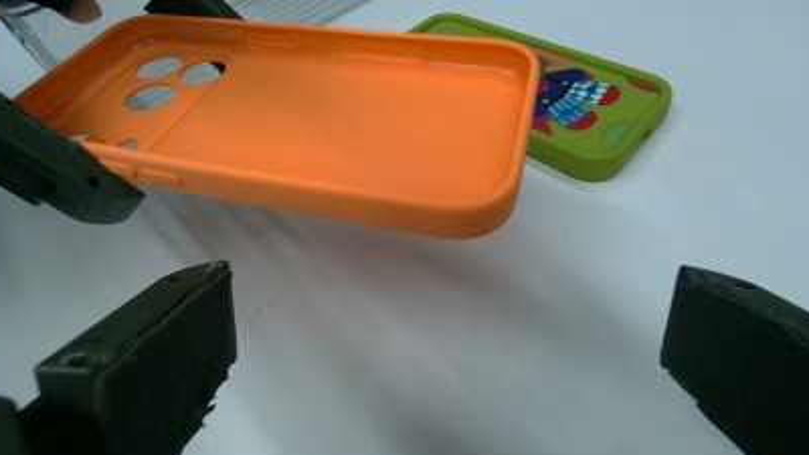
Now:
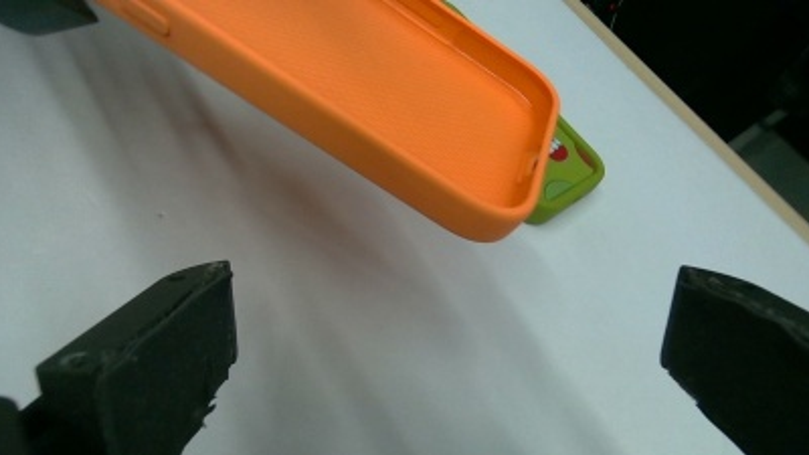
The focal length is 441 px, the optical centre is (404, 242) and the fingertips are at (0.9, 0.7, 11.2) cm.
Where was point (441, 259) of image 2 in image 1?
[512, 251]
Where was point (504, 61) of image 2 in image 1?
[474, 47]
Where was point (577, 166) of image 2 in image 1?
[636, 98]
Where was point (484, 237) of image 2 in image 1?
[481, 225]
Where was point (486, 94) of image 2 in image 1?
[466, 86]
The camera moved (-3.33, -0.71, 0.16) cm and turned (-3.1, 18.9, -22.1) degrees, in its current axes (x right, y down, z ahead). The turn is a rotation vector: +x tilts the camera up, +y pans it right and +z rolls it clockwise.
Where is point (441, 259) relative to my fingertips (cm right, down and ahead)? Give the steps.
Same point in image 1: (512, 251)
Lens distortion: small
Corrected for the turn = (512, 251) rotated by (3.1, -18.9, 22.1) degrees = (361, 239)
Parallax in x = 361 − 441 = -80 px
Pixels from centre = 361 − 404 = -43 px
Depth = (focal length × move right − pixels from centre × move ahead) ÷ parallax = (441 × (-3.33) − (-43) × 0.16) ÷ (-80) = (-1468.53 − (-6.88)) ÷ (-80) = -1461.65 ÷ (-80) = 18.3 cm
Right of the camera = (x − centre x) × depth ÷ focal length = (441 − 404) × 18.3 ÷ 441 = 1.5 cm
Down from the camera = (y − centre y) × depth ÷ focal length = (259 − 242) × 18.3 ÷ 441 = 0.7 cm
Offset = (right, down, depth) − fingertips = (1.5, 0.7, 18.3) − (0.9, 0.7, 11.2) = (0.6, 0.0, 7.1) cm
Between the fingers? no
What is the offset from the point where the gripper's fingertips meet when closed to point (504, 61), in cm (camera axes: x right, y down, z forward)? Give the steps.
Same point in image 1: (474, 47)
Lens distortion: small
Corrected for the turn = (474, 47) rotated by (3.1, -18.9, 22.1) degrees = (404, 37)
Parallax in x = 404 − 504 = -100 px
Pixels from centre = 404 − 404 = 0 px
Depth = (focal length × move right − pixels from centre × move ahead) ÷ parallax = (441 × (-3.33) − 0 × 0.16) ÷ (-100) = (-1468.53 − 0) ÷ (-100) = -1468.53 ÷ (-100) = 14.7 cm
Right of the camera = (x − centre x) × depth ÷ focal length = (504 − 404) × 14.7 ÷ 441 = 3.3 cm
Down from the camera = (y − centre y) × depth ÷ focal length = (61 − 242) × 14.7 ÷ 441 = -6.0 cm
Offset = (right, down, depth) − fingertips = (3.3, -6.0, 14.7) − (0.9, 0.7, 11.2) = (2.4, -6.7, 3.5) cm
Between the fingers? no
